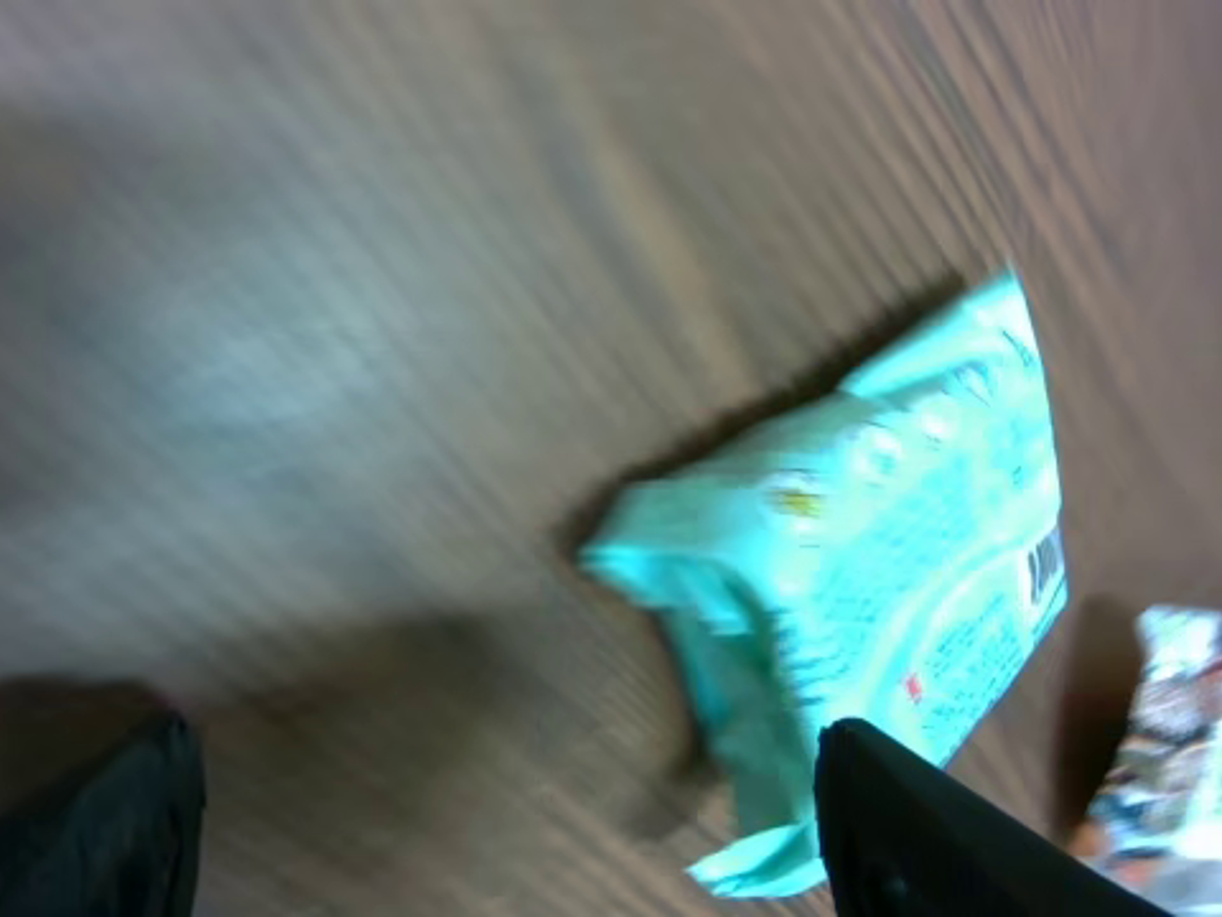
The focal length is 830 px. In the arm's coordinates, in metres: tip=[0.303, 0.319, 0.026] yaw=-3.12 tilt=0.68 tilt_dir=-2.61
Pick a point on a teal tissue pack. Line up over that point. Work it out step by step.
Teal tissue pack: pixel (843, 559)
Going straight down, the gripper lands at: (390, 665)
Error right in the picture ≈ 0.064 m
Error up in the picture ≈ 0.014 m
Picture right, in the arm's axes = (cos(yaw), sin(yaw)) = (cos(-3.12), sin(-3.12)) = (-1.000, -0.022)
Picture up, in the arm's axes = (-sin(yaw), cos(yaw)) = (0.022, -1.000)
Move = error right × picture right + error up × picture up = 0.064 × (-1.000, -0.022) + 0.014 × (0.022, -1.000) = (-0.064, -0.015) m
New position = tip + move = (0.303, 0.319) + (-0.064, -0.015) = (0.239, 0.304) m
Length of the move = √((-0.064)² + (-0.015)²) = 0.066 m
Already lined up (within 0.02 m)? 0.066 ≥ 0.02, so no
